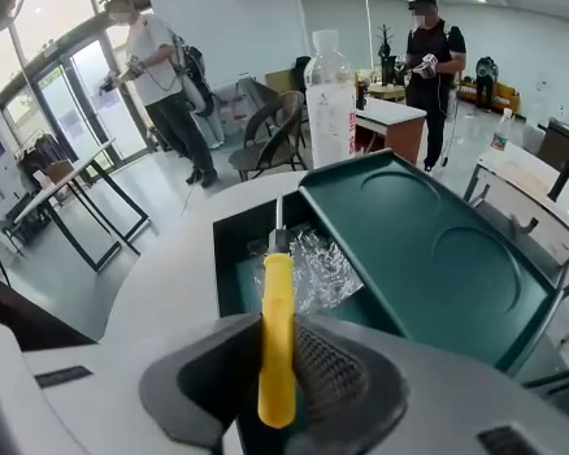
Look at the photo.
Distance between the white bottle at (328, 102) and the dark green box at (441, 242) please
A: 0.194 meters B: 0.416 meters
=> A: 0.194 meters
Can you tell how far the yellow-handled screwdriver at (277, 334) is from the camera?
A: 0.056 meters B: 0.097 meters
=> B: 0.097 meters
Calculate the distance from the yellow-handled screwdriver at (277, 334) to pixel (272, 68).
A: 2.424 meters B: 4.137 meters
=> B: 4.137 meters
Hey, which is nearer the camera, the white bottle at (328, 102) or the dark green box at (441, 242)?
A: the white bottle B: the dark green box
=> B: the dark green box
From the camera's point of view, is pixel (277, 164) more than 2 meters away?
A: Yes B: No
=> B: No
